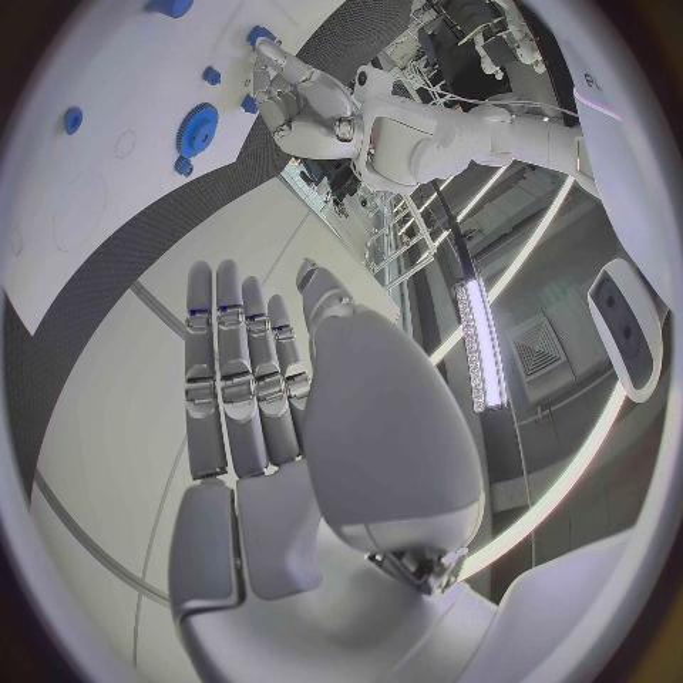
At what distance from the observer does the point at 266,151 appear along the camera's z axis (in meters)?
0.41

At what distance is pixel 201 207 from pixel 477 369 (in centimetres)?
84.4

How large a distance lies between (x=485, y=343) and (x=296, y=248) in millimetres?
1188

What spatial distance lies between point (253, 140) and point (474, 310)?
76.5 cm

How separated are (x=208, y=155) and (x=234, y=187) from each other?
210mm

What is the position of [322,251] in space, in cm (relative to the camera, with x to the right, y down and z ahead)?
(-9.3, -53.2, 135.7)

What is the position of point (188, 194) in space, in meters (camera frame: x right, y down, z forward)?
(-0.260, -0.210, 0.246)

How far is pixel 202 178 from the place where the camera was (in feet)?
0.83

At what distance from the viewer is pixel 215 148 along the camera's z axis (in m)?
0.22

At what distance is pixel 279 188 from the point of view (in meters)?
1.15

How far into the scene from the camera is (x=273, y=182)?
1.11 m

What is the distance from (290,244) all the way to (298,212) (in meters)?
0.20

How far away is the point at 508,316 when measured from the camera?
6.742 ft

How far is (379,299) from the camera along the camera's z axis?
1.58 meters

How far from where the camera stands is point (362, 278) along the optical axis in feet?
4.90

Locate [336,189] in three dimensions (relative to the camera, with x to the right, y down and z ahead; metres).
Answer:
(0.017, -1.375, 1.931)

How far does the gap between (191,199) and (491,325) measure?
85.4cm

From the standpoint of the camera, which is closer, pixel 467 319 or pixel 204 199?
pixel 204 199

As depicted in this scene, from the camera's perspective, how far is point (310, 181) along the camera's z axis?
1.78 m
